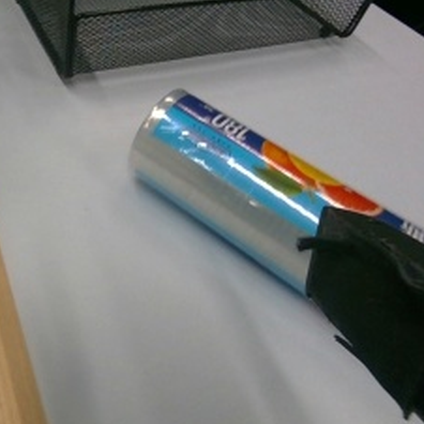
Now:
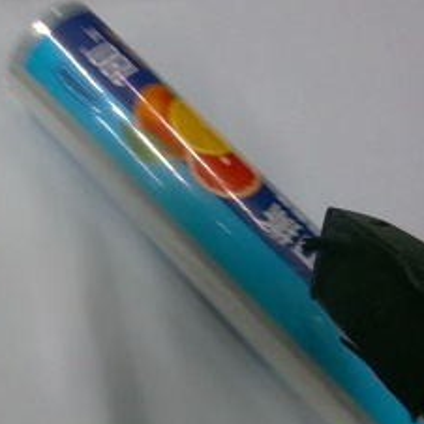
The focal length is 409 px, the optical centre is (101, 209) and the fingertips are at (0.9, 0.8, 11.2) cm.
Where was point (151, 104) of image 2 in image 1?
[272, 152]
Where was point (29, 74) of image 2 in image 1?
[157, 139]
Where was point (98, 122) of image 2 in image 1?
[230, 167]
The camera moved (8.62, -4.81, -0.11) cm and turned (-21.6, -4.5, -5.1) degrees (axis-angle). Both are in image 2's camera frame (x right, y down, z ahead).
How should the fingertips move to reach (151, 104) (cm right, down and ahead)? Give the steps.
In image 1: (272, 152)
Lens distortion: small
Corrected for the turn = (272, 152) rotated by (21.6, 4.5, 5.1) degrees = (350, -8)
Disparity in x = 350 - 151 = 199 px
Pixels from centre = 350 - 101 = 249 px
Depth = (focal length * move right - pixels from centre * move ahead) / disparity = (409 * 8.62 - 249 * (-0.11)) / 199 = (3525.58 - (-27.39)) / 199 = 3552.97 / 199 = 17.9 cm
Right of the camera = (x - centre x) * depth / focal length = (151 - 101) * 17.9 / 409 = 2.2 cm
Down from the camera = (y - centre y) * depth / focal length = (104 - 209) * 17.9 / 409 = -4.6 cm
From the fingertips = (right, down, depth) - fingertips = (2.2, -4.6, 17.9) - (0.9, 0.8, 11.2) = (1.3, -5.4, 6.7) cm
Would closing now pinch that exact spot? no
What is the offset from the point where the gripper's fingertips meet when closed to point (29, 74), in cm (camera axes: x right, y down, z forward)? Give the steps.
In image 1: (157, 139)
Lens distortion: small
Corrected for the turn = (157, 139) rotated by (21.6, 4.5, 5.1) degrees = (216, -34)
Disparity in x = 216 - 29 = 187 px
Pixels from centre = 216 - 101 = 115 px
Depth = (focal length * move right - pixels from centre * move ahead) / disparity = (409 * 8.62 - 115 * (-0.11)) / 187 = (3525.58 - (-12.65)) / 187 = 3538.23 / 187 = 18.9 cm
Right of the camera = (x - centre x) * depth / focal length = (29 - 101) * 18.9 / 409 = -3.3 cm
Down from the camera = (y - centre y) * depth / focal length = (74 - 209) * 18.9 / 409 = -6.2 cm
From the fingertips = (right, down, depth) - fingertips = (-3.3, -6.2, 18.9) - (0.9, 0.8, 11.2) = (-4.2, -7.0, 7.7) cm
Would closing now pinch that exact spot? no
